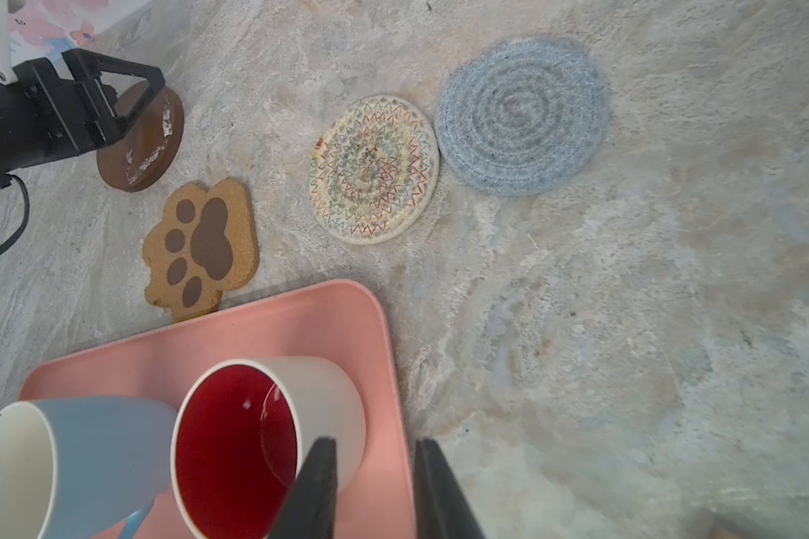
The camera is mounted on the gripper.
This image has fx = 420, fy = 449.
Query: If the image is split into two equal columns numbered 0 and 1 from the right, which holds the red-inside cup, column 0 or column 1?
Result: Column 1
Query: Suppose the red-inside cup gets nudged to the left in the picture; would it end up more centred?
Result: No
